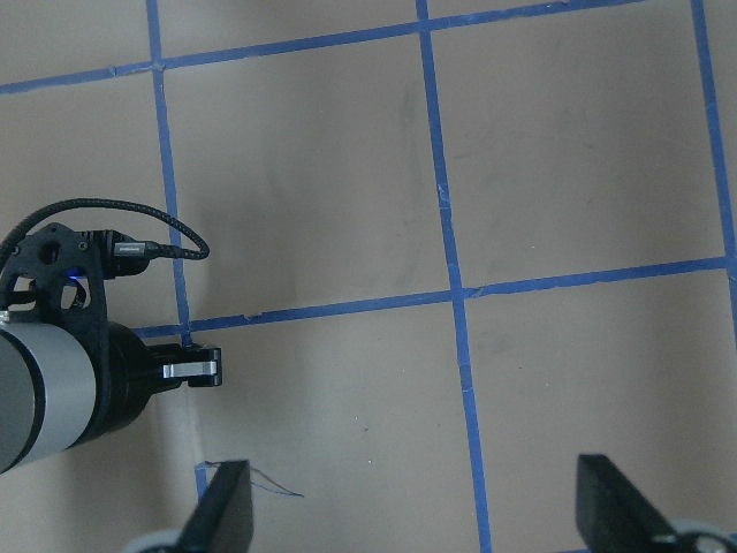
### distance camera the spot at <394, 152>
By my estimate, the spot at <394, 152> is 18.7 in from the camera.

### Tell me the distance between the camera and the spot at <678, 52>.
From the viewpoint of this photo, the spot at <678, 52> is 18.2 in away.

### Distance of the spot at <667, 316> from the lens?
Looking through the camera, the spot at <667, 316> is about 18.2 in away.

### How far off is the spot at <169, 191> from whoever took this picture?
Measured from the camera, the spot at <169, 191> is 19.0 in away.

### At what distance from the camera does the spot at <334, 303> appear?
Looking through the camera, the spot at <334, 303> is about 18.8 in away.

